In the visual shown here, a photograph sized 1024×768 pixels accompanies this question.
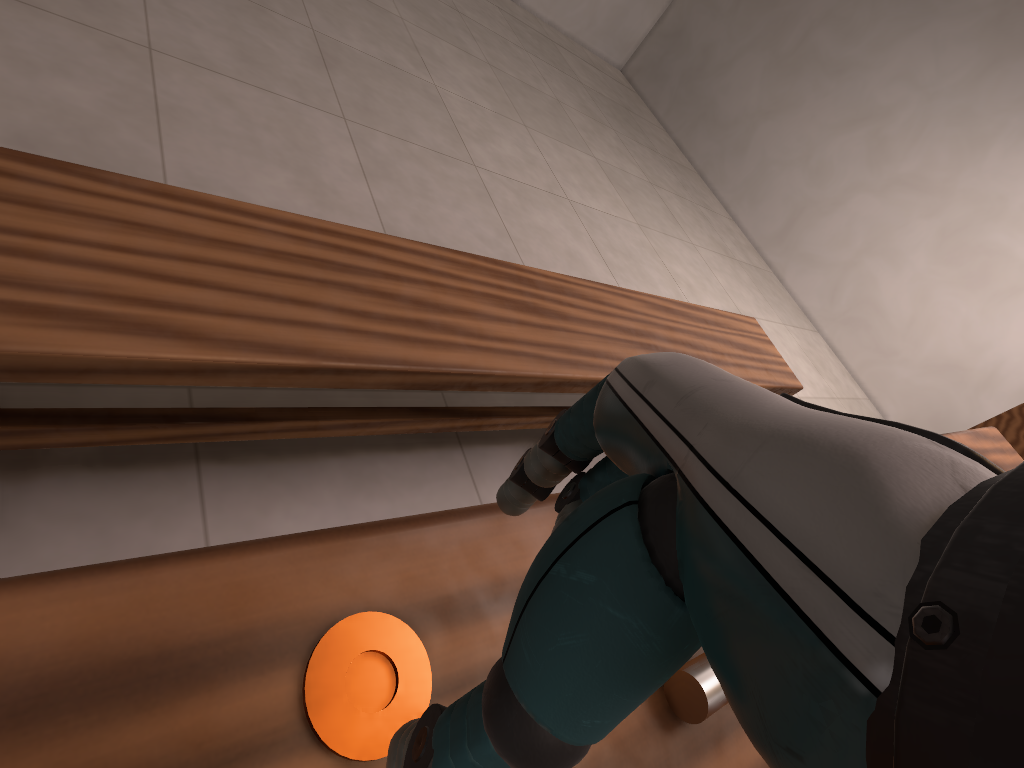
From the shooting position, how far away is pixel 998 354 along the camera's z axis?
10.945 feet

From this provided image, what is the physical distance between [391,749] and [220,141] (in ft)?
5.902

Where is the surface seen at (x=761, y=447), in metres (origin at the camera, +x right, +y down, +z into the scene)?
(0.034, 0.009, 0.074)

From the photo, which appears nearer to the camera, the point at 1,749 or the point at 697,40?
the point at 1,749

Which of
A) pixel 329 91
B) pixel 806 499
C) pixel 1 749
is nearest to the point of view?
pixel 806 499

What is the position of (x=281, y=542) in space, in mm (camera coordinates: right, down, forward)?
(-104, 71, 246)

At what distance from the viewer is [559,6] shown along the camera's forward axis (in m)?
4.800

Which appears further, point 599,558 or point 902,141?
point 902,141

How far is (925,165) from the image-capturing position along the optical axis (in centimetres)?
363.5

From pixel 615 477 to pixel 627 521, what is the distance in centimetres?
7.5

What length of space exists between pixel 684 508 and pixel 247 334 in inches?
27.68

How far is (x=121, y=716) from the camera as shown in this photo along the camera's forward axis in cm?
18.3

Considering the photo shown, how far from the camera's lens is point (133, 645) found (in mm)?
195

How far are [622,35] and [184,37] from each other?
184.52 inches

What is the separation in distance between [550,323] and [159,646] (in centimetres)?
95.4

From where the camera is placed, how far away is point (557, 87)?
388.0cm

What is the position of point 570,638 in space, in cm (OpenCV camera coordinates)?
(0.9, 4.1, 8.8)

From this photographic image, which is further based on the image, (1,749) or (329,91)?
(329,91)

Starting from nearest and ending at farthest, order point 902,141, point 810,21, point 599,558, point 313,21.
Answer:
point 599,558
point 313,21
point 902,141
point 810,21

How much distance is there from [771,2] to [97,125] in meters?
5.048

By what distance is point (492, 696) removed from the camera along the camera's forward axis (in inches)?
4.02

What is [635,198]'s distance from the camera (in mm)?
3435

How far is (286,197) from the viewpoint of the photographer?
5.156 ft
